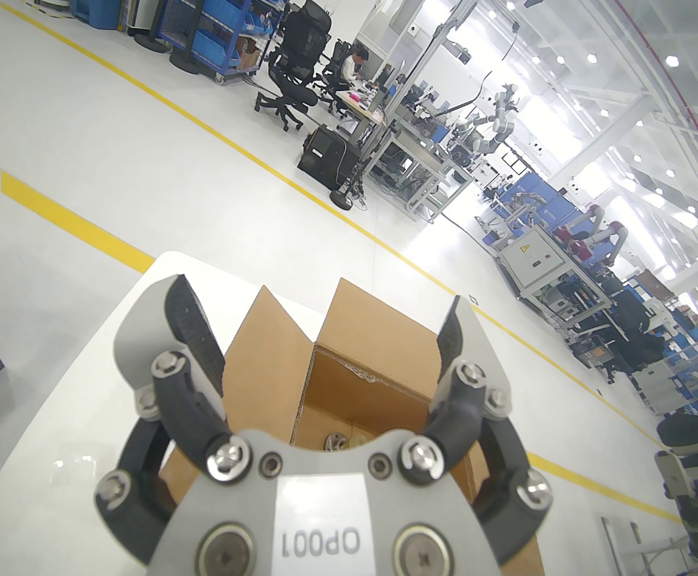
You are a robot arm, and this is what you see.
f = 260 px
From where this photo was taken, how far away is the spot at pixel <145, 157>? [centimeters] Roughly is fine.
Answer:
150 centimeters.
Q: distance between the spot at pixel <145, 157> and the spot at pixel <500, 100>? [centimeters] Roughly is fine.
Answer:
352 centimeters.
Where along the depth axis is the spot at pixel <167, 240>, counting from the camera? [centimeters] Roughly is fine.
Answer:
126 centimeters.
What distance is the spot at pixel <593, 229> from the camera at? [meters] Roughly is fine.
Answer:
3.94 meters.
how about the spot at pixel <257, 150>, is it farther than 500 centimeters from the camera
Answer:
No.
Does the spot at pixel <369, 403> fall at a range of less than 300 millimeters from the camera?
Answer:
No.
